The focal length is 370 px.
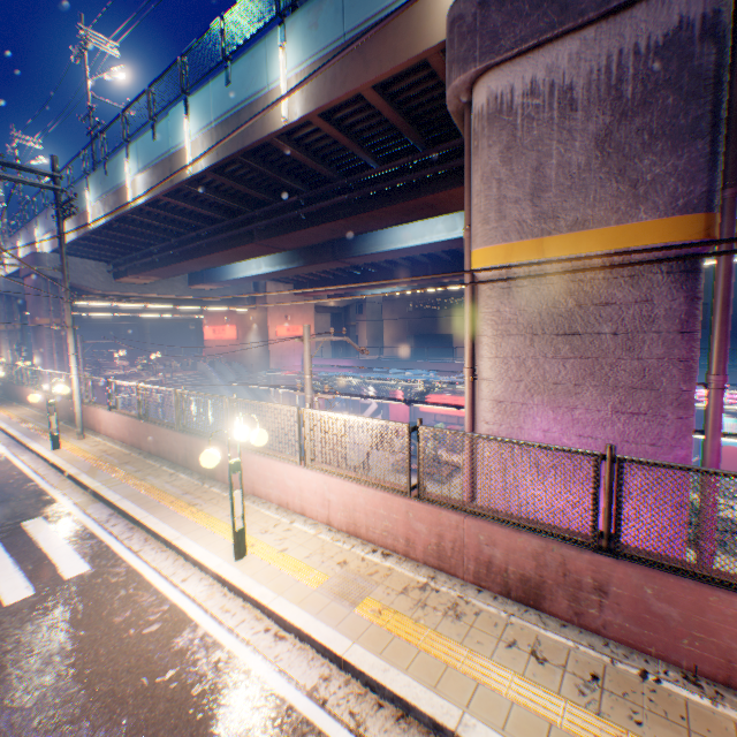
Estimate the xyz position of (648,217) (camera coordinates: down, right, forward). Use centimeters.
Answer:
(-205, 380, 499)

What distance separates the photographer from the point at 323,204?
532 inches

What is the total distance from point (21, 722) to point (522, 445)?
20.3 feet

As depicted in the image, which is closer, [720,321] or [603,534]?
[603,534]

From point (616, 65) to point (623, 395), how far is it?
458cm

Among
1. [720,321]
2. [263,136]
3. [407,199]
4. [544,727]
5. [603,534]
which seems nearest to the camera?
[544,727]

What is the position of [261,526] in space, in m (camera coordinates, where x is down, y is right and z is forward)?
(3.05, -2.06, 7.11)

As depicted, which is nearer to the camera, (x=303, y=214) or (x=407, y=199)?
(x=407, y=199)

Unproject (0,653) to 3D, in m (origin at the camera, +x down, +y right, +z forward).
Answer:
(3.57, -4.60, 4.61)

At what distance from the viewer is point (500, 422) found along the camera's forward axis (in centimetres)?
652

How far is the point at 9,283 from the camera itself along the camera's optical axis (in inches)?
1272

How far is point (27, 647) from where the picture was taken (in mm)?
4688

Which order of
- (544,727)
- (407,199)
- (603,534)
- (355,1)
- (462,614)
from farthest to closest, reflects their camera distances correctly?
(407,199)
(355,1)
(462,614)
(603,534)
(544,727)

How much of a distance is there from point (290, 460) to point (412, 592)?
11.2ft

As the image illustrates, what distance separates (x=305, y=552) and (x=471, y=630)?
114 inches

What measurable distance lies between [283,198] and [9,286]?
3273 cm

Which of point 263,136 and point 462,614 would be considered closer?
point 462,614

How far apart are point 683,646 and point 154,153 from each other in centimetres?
1938

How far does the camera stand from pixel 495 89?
6016 millimetres

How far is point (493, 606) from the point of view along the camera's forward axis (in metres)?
4.92

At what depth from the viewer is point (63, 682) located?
4.20 metres

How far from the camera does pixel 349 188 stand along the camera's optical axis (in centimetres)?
1319

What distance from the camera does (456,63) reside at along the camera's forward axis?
6.31 m
